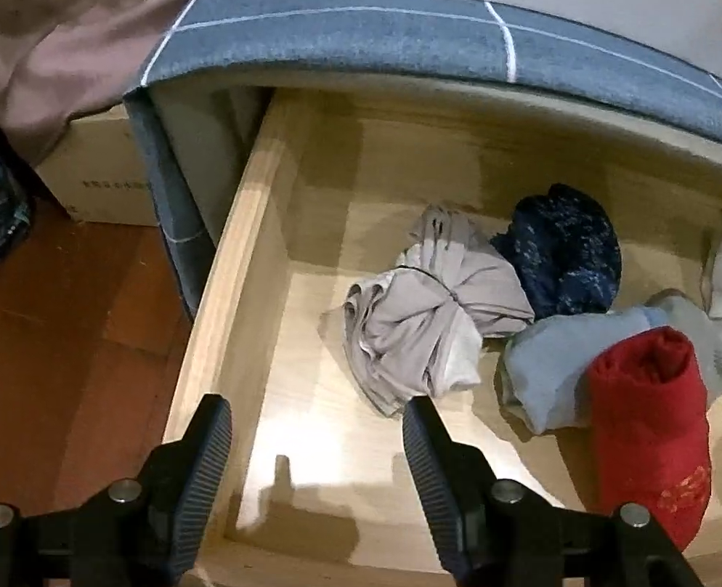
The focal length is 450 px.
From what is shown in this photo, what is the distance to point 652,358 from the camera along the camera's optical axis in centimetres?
16.5

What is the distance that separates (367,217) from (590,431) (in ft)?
0.613

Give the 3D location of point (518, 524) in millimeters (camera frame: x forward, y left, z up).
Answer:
(68, -29, -41)

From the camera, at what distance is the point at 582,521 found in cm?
7.3

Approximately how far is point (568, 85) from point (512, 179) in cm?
16.7

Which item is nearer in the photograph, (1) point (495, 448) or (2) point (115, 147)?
(1) point (495, 448)

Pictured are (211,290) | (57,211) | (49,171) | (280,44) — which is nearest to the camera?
(280,44)

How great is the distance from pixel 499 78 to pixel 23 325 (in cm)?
71.4

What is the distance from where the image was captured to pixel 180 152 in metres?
0.182

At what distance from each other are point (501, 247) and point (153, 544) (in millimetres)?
230

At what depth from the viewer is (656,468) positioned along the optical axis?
0.499 feet

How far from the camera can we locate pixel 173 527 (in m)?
0.067

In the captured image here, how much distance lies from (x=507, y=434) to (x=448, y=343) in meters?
0.076

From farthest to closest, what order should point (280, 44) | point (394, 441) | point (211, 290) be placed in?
point (394, 441), point (211, 290), point (280, 44)

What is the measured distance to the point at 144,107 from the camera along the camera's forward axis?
14.8 cm

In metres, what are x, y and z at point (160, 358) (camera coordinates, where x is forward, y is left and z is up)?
(0.543, 0.262, -0.087)

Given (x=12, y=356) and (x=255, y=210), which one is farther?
(x=12, y=356)

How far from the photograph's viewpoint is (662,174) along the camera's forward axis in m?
0.288

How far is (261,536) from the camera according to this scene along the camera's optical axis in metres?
0.195

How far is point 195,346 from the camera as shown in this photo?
0.519ft

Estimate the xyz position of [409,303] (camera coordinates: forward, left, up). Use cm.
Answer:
(20.0, -2.2, -0.4)

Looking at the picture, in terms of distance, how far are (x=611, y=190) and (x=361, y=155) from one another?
0.625ft
